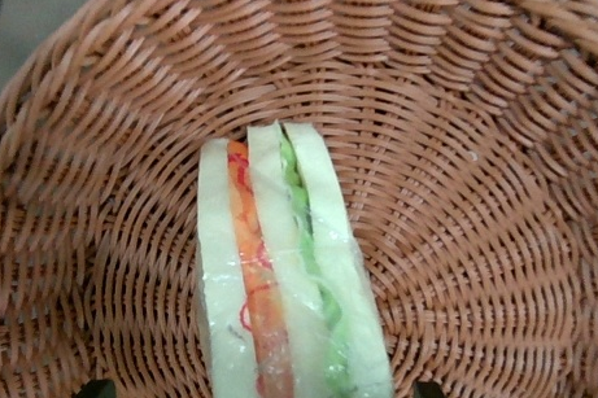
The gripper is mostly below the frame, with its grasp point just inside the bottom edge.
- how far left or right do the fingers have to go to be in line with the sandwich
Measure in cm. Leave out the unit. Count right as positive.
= 0.6
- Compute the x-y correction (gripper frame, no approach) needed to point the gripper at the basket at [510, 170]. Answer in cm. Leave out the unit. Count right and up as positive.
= (9.8, 6.8)
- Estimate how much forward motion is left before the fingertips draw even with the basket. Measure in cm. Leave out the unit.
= 5.8
